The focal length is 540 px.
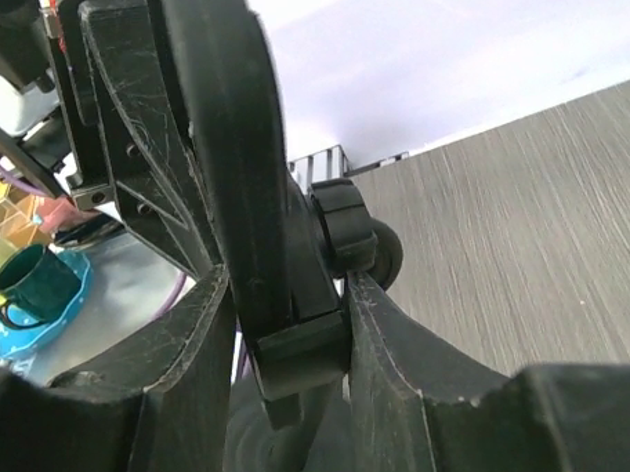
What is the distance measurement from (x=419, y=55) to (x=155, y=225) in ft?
1.728

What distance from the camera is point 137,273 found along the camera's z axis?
777mm

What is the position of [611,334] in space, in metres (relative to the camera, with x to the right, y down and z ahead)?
(0.230, 0.077, 0.427)

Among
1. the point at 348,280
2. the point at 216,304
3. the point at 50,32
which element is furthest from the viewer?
the point at 50,32

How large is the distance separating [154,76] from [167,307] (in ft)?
1.794

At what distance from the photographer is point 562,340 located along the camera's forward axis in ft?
1.444

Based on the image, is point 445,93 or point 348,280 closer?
point 348,280

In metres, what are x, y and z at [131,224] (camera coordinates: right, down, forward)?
(-0.081, -0.005, 0.236)

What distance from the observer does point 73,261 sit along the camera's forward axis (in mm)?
802

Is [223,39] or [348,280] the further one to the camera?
[348,280]

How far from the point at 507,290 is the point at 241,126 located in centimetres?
45.6

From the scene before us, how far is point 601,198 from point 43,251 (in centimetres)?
69.1

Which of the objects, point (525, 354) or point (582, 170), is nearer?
point (525, 354)

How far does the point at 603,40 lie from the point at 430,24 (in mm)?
210

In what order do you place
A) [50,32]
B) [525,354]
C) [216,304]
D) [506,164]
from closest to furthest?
[216,304] → [50,32] → [525,354] → [506,164]

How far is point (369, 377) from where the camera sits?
0.097 meters

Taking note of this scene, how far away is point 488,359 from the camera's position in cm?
45.7

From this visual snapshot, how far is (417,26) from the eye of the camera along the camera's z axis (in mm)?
642

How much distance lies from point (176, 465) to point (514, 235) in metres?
0.501

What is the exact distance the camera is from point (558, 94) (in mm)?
638

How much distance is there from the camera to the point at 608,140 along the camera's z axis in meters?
0.558

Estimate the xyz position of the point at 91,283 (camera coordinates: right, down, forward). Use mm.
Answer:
(-335, 71, 803)

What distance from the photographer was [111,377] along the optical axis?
7.3 centimetres
